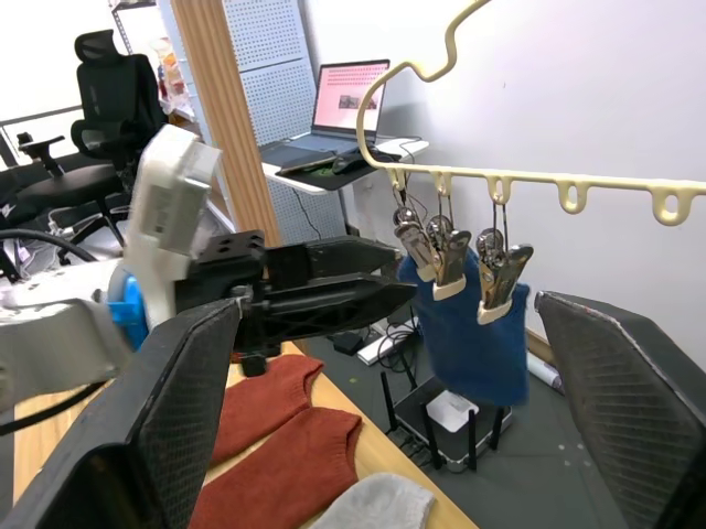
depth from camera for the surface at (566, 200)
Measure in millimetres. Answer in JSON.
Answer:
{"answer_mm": 190}
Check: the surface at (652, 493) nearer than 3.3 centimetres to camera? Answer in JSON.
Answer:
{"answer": false}
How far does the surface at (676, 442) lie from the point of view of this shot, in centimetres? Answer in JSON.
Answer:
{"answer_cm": 6.1}
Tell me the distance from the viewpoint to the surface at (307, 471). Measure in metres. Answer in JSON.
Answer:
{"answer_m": 0.369}
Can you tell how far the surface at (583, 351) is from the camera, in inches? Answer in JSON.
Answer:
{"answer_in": 3.4}
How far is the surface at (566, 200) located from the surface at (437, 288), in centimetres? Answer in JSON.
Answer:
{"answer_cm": 9.3}
